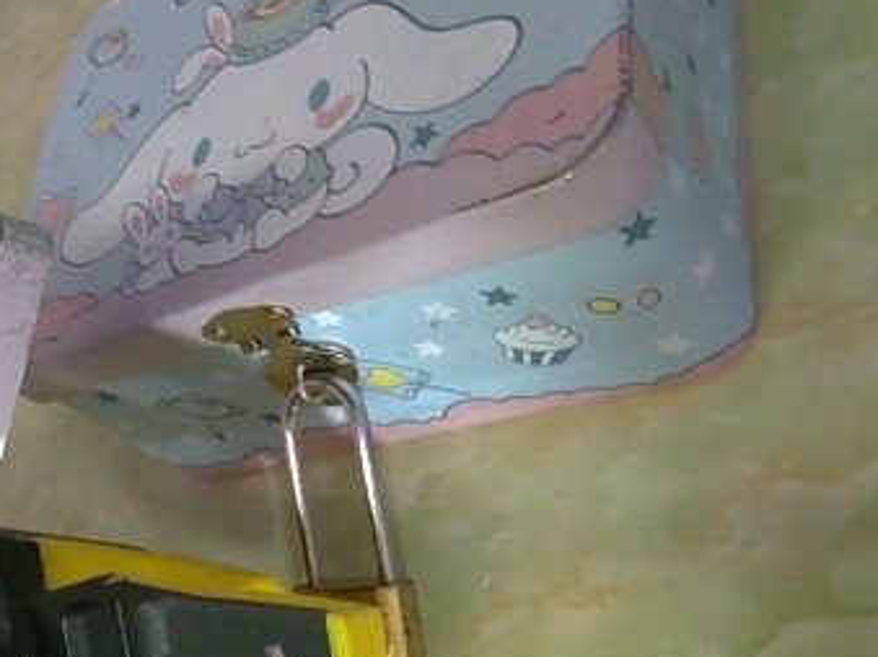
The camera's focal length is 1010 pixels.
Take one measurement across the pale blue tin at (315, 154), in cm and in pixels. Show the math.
Actual size ≈ 18.0 cm
Opposite edges: (37, 175), (739, 123)
Size in pixels = √((739 - 37)² + (175 - 123)²) = 704 px
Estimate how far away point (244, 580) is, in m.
0.239
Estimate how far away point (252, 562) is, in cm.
27.7
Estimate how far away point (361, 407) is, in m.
0.228
